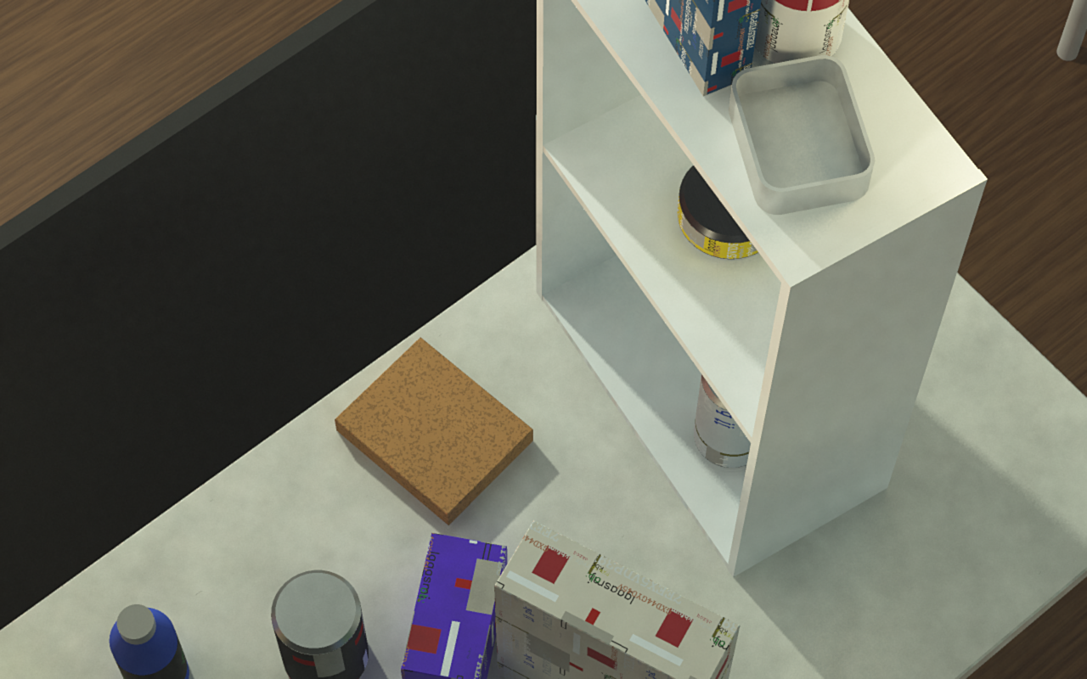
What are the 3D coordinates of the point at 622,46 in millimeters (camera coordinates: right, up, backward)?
(57, 210, -1721)

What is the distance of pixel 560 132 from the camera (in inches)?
78.26

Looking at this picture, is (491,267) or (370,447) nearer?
(370,447)

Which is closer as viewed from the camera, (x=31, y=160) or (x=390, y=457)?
(x=390, y=457)

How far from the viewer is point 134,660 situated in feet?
6.446

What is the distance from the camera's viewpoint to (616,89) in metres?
1.981

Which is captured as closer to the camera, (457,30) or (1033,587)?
(1033,587)

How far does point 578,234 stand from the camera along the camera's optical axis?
2162mm

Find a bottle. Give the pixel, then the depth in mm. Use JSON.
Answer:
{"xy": [147, 645], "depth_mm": 1958}

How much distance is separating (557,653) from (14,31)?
1.637 metres

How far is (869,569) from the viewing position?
2.108 m

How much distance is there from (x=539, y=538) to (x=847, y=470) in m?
0.299

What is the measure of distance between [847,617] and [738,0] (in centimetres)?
68.2

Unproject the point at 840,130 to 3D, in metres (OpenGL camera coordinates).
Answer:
(0.208, 0.147, -1.685)

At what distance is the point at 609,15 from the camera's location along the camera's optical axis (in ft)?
5.684

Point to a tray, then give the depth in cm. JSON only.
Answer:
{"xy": [801, 134], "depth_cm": 168.3}

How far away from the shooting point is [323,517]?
2.129 meters

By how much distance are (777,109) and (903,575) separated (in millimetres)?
574

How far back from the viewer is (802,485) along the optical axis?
2001 mm
